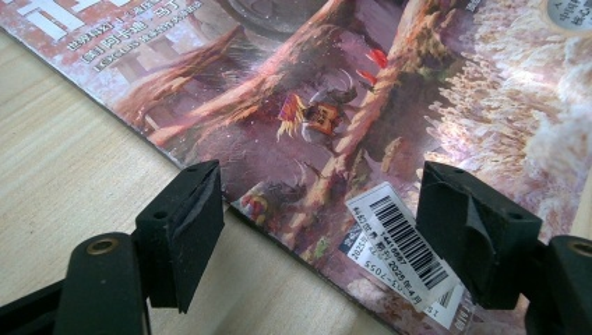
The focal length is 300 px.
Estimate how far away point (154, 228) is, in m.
0.061
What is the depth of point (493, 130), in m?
0.126
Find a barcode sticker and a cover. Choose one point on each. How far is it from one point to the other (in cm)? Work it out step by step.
Barcode sticker: pixel (426, 278), depth ≈ 9.6 cm
Cover: pixel (319, 92), depth ≈ 12.7 cm
Gap in the image plane ≈ 7.4 cm
Depth gap = 12.7 - 9.6 = 3.1 cm
Total distance = √(gap in the image plane² + depth gap²) = √(7.4² + 3.1²) = 8.0 cm
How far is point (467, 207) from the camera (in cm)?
7.1
